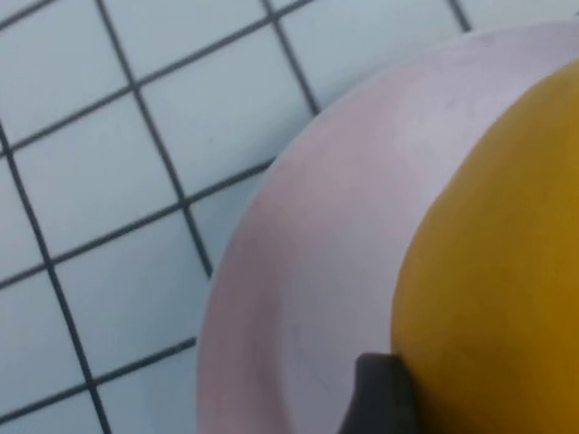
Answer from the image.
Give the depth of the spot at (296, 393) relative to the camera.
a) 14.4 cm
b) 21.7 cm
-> b)
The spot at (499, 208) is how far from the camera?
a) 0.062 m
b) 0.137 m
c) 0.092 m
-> c)
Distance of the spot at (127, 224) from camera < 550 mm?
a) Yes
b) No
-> a)
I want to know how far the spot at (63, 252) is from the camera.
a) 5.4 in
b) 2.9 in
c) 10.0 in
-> c)
